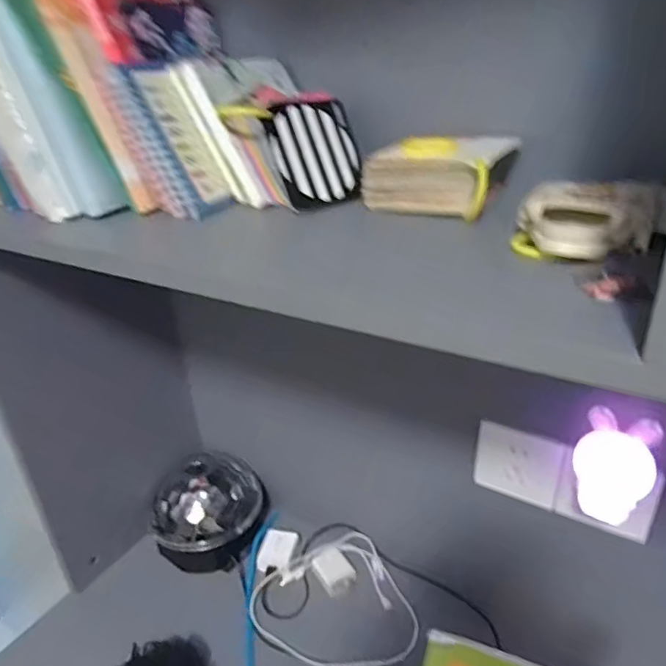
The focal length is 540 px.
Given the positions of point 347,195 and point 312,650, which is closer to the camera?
point 347,195

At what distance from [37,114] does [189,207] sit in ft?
0.452

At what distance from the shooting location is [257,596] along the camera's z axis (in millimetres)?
716

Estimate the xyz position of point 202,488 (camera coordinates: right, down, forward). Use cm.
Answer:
(-17.3, 20.6, 72.3)

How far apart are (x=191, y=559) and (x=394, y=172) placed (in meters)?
0.607

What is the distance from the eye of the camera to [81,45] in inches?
16.50

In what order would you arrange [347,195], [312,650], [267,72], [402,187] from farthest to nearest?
1. [312,650]
2. [267,72]
3. [347,195]
4. [402,187]

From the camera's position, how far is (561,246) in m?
0.305

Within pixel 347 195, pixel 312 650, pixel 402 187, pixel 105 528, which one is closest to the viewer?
pixel 402 187

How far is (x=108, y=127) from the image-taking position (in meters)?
0.433

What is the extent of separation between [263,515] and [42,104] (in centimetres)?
62.3

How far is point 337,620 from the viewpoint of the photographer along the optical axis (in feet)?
2.243

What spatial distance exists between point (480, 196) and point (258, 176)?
18.0 centimetres

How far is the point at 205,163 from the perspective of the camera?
459 mm

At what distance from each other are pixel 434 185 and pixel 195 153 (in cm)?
20.0

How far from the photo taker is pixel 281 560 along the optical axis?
75.7cm

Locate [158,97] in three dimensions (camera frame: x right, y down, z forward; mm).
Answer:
(-137, -184, 426)

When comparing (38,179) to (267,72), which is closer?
(38,179)

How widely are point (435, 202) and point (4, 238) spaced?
0.362 meters

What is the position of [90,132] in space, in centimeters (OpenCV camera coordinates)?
(-19.5, -16.1, 43.8)

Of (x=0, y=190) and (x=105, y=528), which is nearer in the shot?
(x=0, y=190)

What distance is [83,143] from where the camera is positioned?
437mm

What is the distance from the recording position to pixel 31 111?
0.425m
